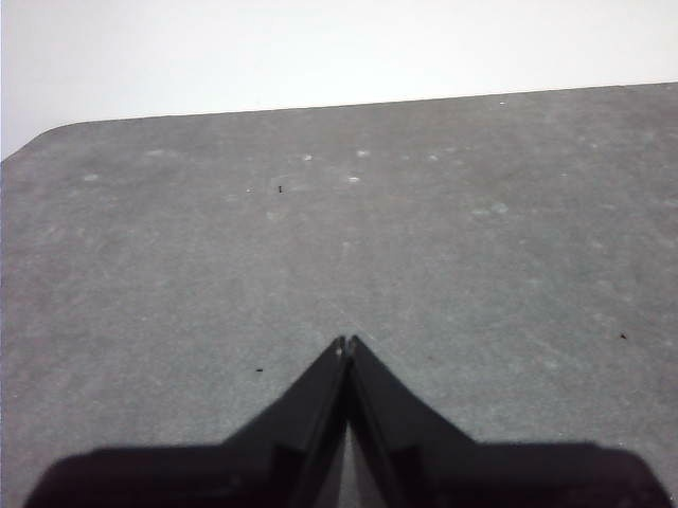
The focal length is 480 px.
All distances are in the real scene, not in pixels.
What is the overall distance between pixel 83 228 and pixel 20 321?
12.6 cm

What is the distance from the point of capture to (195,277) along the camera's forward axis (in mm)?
360

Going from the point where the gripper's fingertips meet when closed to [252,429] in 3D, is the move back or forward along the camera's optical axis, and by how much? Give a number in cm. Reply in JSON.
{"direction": "back", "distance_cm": 4.9}

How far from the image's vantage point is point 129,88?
26.60 inches

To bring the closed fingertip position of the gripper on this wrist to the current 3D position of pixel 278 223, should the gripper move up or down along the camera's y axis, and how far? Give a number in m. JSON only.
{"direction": "up", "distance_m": 0.054}

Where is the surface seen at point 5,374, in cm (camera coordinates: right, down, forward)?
(-20.3, 7.1, 28.6)

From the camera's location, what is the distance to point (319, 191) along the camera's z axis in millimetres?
477

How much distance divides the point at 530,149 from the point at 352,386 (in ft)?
1.65

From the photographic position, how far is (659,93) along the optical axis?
0.69m

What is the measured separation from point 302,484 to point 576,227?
1.261 feet

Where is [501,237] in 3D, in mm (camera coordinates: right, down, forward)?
(125, -14, 390)

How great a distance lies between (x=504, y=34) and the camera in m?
0.68

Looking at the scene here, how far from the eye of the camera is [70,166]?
555 mm

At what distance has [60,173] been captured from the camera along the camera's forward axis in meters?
0.54

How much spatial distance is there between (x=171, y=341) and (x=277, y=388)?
8.3cm

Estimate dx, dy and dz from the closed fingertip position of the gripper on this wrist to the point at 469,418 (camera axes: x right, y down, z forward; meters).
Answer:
(0.063, 0.057, 0.113)

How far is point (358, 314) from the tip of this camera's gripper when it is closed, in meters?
0.18

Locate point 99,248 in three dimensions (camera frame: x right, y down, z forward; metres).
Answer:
(-0.206, -0.006, 0.402)

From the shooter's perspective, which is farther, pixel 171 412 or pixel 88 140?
pixel 88 140

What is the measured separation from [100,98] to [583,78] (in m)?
0.70

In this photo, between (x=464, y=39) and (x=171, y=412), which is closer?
(x=171, y=412)

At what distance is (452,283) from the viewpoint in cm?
34.2

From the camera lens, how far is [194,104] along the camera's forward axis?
2.276ft

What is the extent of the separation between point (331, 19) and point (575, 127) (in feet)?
1.14

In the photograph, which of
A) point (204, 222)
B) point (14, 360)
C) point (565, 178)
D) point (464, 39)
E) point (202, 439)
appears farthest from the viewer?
point (464, 39)

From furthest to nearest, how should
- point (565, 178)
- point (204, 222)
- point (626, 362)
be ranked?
1. point (565, 178)
2. point (204, 222)
3. point (626, 362)
